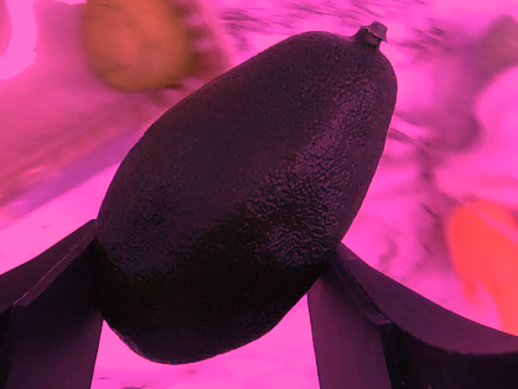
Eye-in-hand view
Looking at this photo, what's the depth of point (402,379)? 2.6 inches
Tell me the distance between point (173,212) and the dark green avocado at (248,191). 0.7 inches
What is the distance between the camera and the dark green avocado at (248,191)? 4.0 inches
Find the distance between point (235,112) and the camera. 4.1 inches
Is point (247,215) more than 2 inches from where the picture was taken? yes
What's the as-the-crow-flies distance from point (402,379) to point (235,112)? 2.4 inches
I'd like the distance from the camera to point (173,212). 4.0 inches
